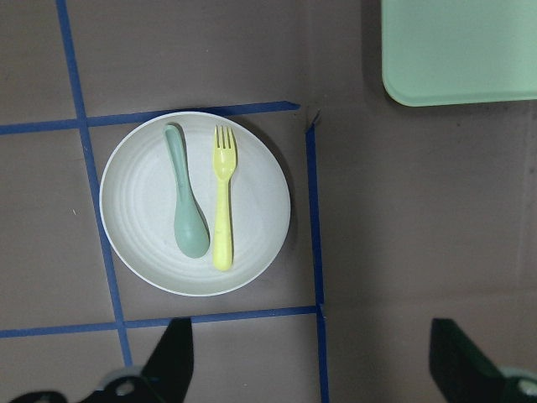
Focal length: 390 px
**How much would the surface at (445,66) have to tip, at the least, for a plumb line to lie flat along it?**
89 degrees.

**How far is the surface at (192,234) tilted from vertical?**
76 degrees.

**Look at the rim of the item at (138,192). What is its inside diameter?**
0.194 m.

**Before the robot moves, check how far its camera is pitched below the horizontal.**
75 degrees.

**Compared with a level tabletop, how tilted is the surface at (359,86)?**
0 degrees.

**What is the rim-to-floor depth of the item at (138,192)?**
0.021 m.

